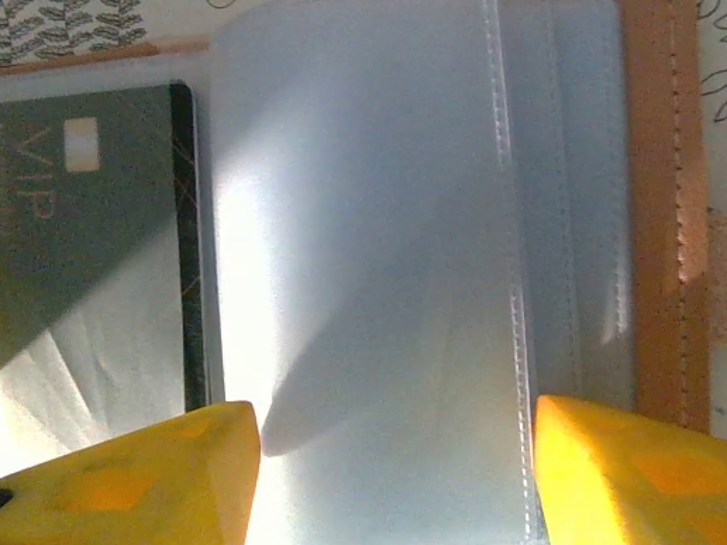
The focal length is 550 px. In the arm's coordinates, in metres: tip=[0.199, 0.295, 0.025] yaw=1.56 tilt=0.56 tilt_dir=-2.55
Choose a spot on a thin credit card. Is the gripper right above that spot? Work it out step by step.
Thin credit card: at (93, 209)
Spot straight below the gripper: (402, 422)
Offset right in the image: about -0.062 m
Offset up in the image: about 0.038 m
Image right, in the arm's axes = (cos(yaw), sin(yaw)) = (cos(1.56), sin(1.56)) = (0.011, 1.000)
Image up, in the arm's axes = (-sin(yaw), cos(yaw)) = (-1.000, 0.011)
Move = offset right * image right + offset up * image up = -0.062 * (0.011, 1.000) + 0.038 * (-1.000, 0.011) = (-0.039, -0.062) m
New position = tip + move = (0.199, 0.295) + (-0.039, -0.062) = (0.160, 0.233) m
Length of the move = sqrt((-0.039)^2 + (-0.062)^2) = 0.073 m
Lined up (within 0.02 m)? 0.073 >= 0.02, so no
